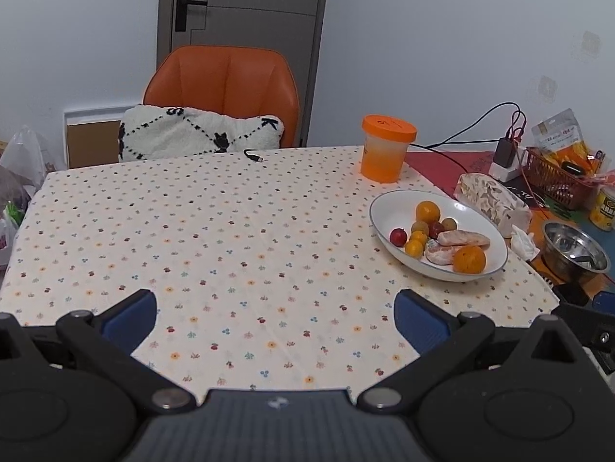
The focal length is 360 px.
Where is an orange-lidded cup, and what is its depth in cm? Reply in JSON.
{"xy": [386, 135], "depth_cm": 59.9}
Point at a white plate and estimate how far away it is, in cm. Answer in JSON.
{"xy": [392, 209], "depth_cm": 51.5}
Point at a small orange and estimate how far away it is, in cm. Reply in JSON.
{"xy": [470, 258], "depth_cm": 39.5}
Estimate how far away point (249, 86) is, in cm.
107.1
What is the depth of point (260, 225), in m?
0.486
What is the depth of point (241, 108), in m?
1.094
